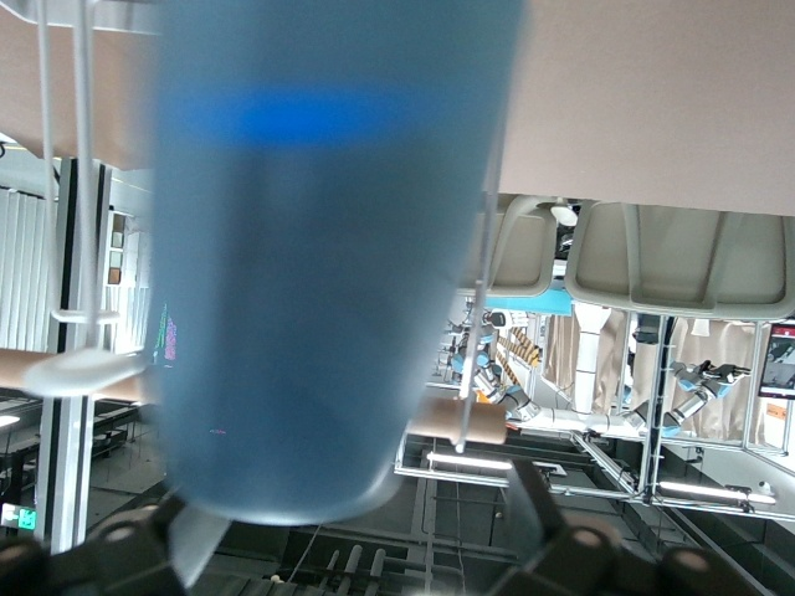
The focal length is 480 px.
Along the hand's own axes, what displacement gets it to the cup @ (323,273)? Left 0.1 inches / up 2.9 inches / back 2.8 inches.
